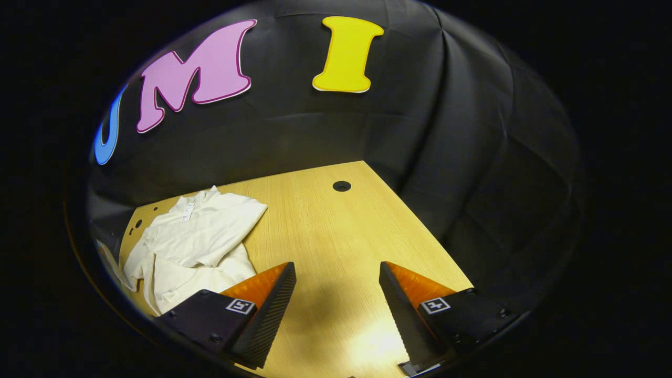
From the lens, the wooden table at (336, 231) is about 14.0 in away.
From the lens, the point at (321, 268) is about 11.0 in away.
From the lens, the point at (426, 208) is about 25.4 in away.
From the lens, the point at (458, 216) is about 22.2 in away.
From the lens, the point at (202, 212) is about 14.7 in away.
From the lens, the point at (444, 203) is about 22.8 in away.
